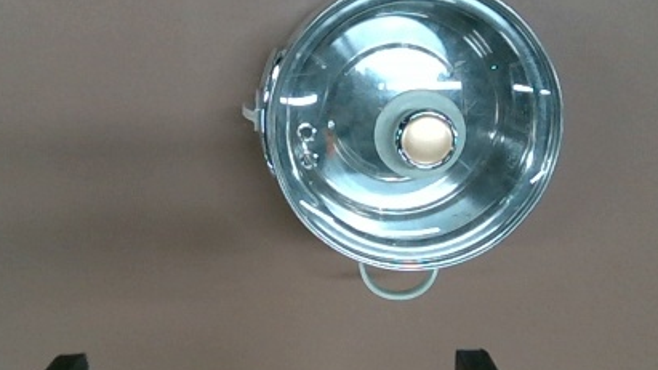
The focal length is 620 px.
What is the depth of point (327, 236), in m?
0.52
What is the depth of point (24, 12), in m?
0.61
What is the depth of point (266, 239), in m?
0.65
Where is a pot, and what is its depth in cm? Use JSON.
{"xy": [410, 140], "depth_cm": 45.5}
